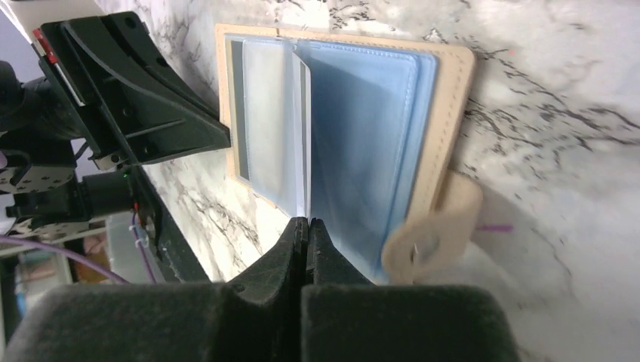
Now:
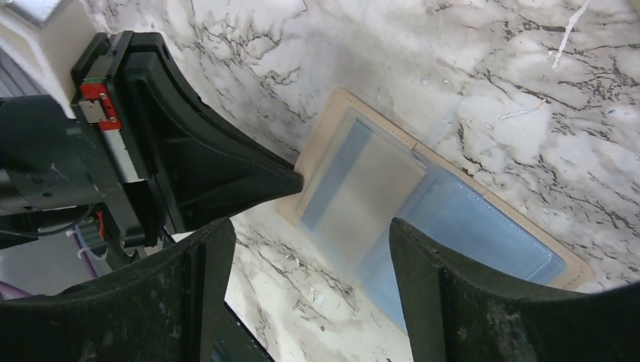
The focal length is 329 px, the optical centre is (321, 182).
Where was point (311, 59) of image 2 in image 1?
[203, 31]
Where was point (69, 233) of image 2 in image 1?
[131, 228]
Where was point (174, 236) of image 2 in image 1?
[171, 214]
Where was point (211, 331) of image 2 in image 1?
on the gripper
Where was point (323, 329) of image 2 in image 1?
hidden
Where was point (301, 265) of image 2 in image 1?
[229, 220]
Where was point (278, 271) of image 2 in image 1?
[220, 229]
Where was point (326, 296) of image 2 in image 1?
[246, 246]
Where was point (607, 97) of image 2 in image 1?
out of view
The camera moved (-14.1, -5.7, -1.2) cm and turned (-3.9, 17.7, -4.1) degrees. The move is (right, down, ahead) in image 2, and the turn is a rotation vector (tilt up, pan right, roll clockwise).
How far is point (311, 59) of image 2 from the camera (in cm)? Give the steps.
Same point in image 1: (203, 31)
Lens distortion: small
Without the rotation = (203, 31) rotated by (3.9, -17.7, 4.1) degrees = (77, -42)
Shift in x = 77 − 311 = -234 px
Pixels from centre = 77 − 321 = -244 px
Depth = (focal length × move right − pixels from centre × move ahead) ÷ shift = (329 × (-14.1) − (-244) × (-1.2)) ÷ (-234) = (-4638.9 − 292.8) ÷ (-234) = -4931.7 ÷ (-234) = 21.1 cm
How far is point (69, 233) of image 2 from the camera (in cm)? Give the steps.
Same point in image 1: (131, 228)
Lens distortion: small
Without the rotation = (131, 228) rotated by (3.9, -17.7, 4.1) degrees = (-42, 193)
Shift in x = -42 − 69 = -111 px
Pixels from centre = -42 − 321 = -363 px
Depth = (focal length × move right − pixels from centre × move ahead) ÷ shift = (329 × (-14.1) − (-363) × (-1.2)) ÷ (-111) = (-4638.9 − 435.6) ÷ (-111) = -5074.5 ÷ (-111) = 45.7 cm
